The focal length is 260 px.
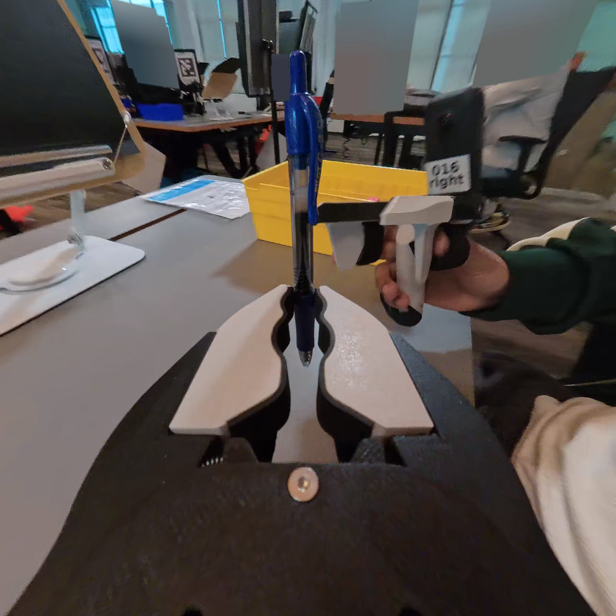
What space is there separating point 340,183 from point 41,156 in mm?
455

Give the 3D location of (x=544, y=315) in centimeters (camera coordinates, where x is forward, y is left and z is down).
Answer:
(26.4, -24.1, 0.8)

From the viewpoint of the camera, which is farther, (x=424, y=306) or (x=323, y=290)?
(x=424, y=306)

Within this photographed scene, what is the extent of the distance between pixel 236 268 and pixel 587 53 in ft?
22.459

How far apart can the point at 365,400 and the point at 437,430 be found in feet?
0.059

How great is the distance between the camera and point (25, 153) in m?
0.264

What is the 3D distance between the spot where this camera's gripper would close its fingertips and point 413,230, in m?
0.125

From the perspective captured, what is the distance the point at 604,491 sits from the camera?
0.169 metres

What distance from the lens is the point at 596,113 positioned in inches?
111.77

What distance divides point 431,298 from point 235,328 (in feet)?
0.764

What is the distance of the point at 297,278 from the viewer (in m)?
0.127

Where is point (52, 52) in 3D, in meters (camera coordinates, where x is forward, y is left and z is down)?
(0.281, 0.277, -0.278)

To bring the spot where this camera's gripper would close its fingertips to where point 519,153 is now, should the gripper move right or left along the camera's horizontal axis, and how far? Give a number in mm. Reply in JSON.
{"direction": "right", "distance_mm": 1309}

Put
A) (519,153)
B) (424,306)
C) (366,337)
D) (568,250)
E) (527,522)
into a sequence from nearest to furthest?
1. (527,522)
2. (366,337)
3. (568,250)
4. (424,306)
5. (519,153)

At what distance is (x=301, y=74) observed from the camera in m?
0.088

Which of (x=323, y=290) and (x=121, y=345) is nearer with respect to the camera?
(x=323, y=290)

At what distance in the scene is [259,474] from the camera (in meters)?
0.051

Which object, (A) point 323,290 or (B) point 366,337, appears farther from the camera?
(A) point 323,290

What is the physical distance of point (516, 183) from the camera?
1.704 m

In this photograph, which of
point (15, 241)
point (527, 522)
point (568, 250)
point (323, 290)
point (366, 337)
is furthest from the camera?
point (15, 241)

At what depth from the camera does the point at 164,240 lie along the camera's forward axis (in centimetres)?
47.1

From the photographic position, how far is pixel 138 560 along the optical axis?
4.1 cm

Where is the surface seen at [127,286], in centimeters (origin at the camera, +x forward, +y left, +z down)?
(36.2, 25.2, -3.0)

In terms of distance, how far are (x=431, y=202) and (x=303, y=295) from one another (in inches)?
3.93

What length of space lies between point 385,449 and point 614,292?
340mm

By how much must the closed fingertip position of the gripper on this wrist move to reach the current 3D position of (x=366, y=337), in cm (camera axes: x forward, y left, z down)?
(-5.1, -2.3, 2.0)

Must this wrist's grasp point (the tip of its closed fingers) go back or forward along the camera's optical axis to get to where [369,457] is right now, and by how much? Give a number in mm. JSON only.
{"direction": "back", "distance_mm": 87}
